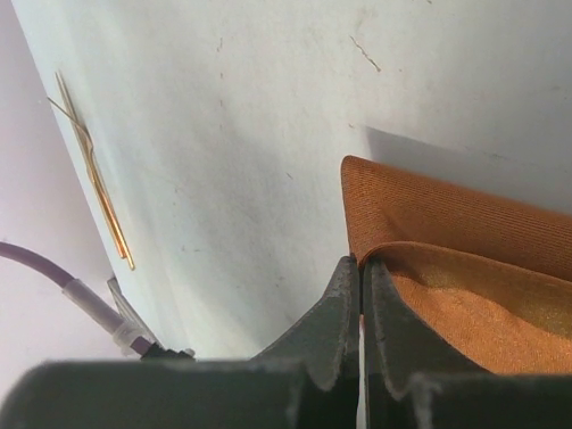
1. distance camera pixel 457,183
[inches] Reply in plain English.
The depth of pixel 457,183 is 5.4 inches.
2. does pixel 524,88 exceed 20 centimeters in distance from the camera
no
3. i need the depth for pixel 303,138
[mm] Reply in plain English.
From the lens, pixel 303,138 is about 198 millimeters away.
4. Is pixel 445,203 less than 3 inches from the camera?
no
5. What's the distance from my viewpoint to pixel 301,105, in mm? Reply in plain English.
Pixel 301,105 appears at a camera distance of 189 millimeters.
